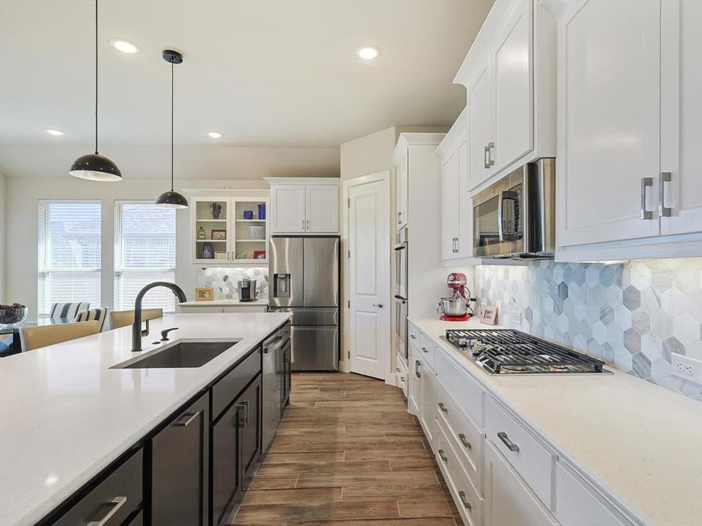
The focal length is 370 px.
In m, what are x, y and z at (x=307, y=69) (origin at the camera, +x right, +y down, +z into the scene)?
(-0.36, -1.64, 3.16)

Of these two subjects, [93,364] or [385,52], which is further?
[385,52]

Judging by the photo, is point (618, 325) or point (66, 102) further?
point (66, 102)

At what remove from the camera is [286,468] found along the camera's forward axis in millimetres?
2492

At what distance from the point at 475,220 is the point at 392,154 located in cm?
238

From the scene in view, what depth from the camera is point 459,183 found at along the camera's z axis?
9.20 ft

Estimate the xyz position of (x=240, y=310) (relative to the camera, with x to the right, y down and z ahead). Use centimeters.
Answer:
(-147, 64, 507)

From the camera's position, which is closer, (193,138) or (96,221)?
(193,138)

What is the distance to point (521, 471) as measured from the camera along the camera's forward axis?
1133 millimetres

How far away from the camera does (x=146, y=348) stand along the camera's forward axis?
2002 mm

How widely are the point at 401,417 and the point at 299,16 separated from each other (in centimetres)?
321

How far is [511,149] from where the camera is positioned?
5.07 ft

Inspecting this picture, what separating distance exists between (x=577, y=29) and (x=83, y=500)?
1.90 meters

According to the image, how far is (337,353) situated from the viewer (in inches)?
192

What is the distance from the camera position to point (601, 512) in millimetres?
767

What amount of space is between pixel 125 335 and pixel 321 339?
272 cm

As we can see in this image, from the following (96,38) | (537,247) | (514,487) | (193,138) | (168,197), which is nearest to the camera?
(514,487)

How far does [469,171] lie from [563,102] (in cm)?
85

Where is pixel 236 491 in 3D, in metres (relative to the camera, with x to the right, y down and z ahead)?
(-0.59, 1.18, 1.95)

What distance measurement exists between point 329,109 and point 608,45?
320 centimetres

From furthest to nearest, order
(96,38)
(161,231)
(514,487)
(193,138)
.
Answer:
(161,231)
(193,138)
(96,38)
(514,487)

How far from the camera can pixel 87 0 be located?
2.39m

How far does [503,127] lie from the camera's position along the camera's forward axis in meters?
1.65
